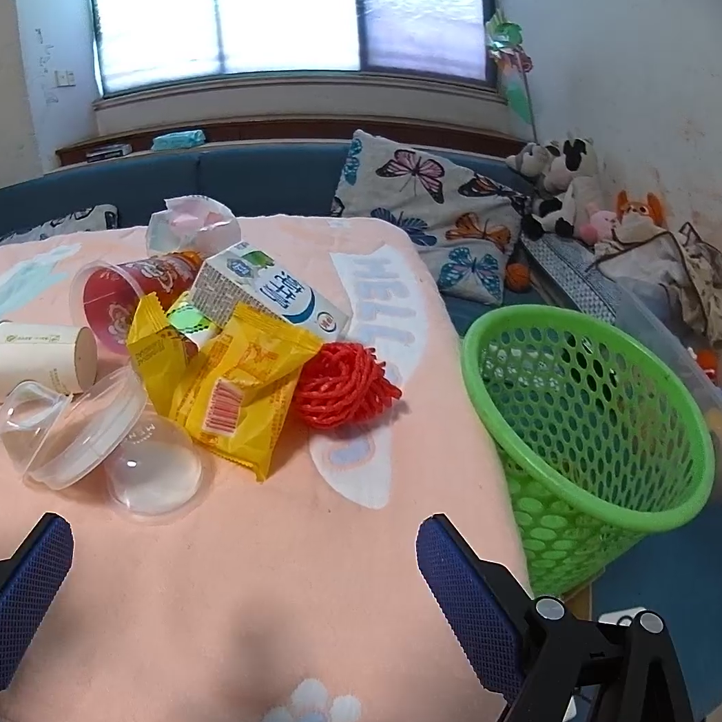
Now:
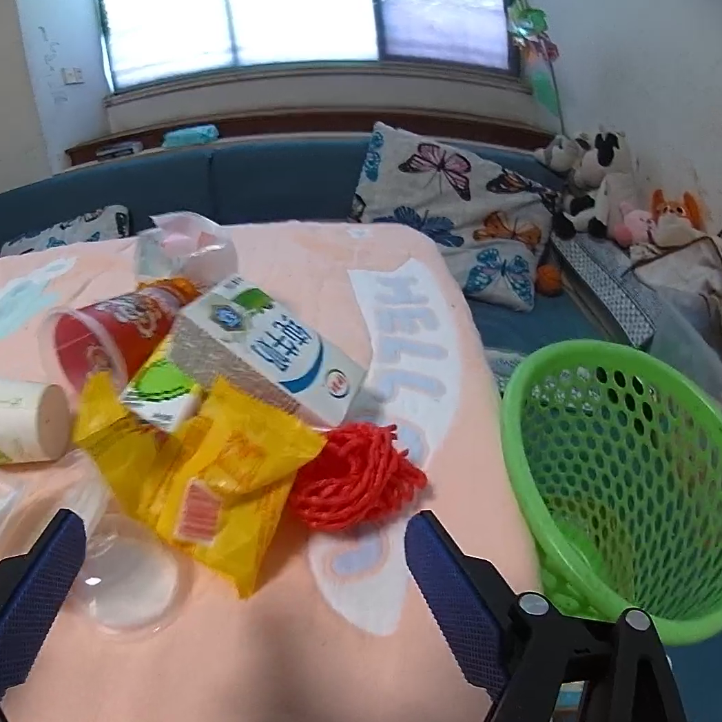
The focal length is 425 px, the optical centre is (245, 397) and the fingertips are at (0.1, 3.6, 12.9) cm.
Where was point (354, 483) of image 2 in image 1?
[345, 381]
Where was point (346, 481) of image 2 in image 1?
[338, 379]
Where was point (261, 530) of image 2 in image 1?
[274, 418]
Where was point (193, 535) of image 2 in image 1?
[218, 428]
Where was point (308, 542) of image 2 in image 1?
[309, 440]
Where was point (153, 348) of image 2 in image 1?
[174, 299]
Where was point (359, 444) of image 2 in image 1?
[347, 353]
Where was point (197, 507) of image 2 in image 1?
[222, 402]
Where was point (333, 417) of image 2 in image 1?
[325, 339]
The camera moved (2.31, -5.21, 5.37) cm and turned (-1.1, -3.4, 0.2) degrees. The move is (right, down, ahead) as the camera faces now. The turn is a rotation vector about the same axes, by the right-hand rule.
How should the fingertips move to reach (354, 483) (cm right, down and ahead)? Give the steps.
In image 1: (345, 381)
Lens distortion: small
With the camera's turn undone = (345, 381) rotated by (1.1, 3.4, -0.2) degrees = (372, 372)
Shift in y = 372 - 483 = -111 px
Pixels from centre = 372 - 397 = -25 px
Depth = (focal length * move down - pixels from centre * move ahead) / shift = (425 * (-5.21) - (-25) * 5.37) / (-111) = (-2214.25 - (-134.25)) / (-111) = -2080 / (-111) = 18.7 cm
Right of the camera: about 5.0 cm
Down from the camera: about 3.9 cm
Offset = (right, down, depth) - fingertips = (5.0, 3.9, 18.7) - (0.1, 3.6, 12.9) = (4.9, 0.3, 5.8) cm
If I closed now, would that point be between the fingertips? no
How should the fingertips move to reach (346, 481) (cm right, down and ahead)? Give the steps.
In image 1: (338, 379)
Lens distortion: small
With the camera's turn undone = (338, 379) rotated by (1.1, 3.4, -0.2) degrees = (365, 370)
Shift in y = 370 - 481 = -111 px
Pixels from centre = 370 - 397 = -27 px
Depth = (focal length * move down - pixels from centre * move ahead) / shift = (425 * (-5.21) - (-27) * 5.37) / (-111) = (-2214.25 - (-144.99)) / (-111) = -2069.26 / (-111) = 18.6 cm
Right of the camera: about 4.6 cm
Down from the camera: about 3.8 cm
Offset = (right, down, depth) - fingertips = (4.6, 3.8, 18.6) - (0.1, 3.6, 12.9) = (4.5, 0.2, 5.7) cm
If I closed now, would that point be between the fingertips? no
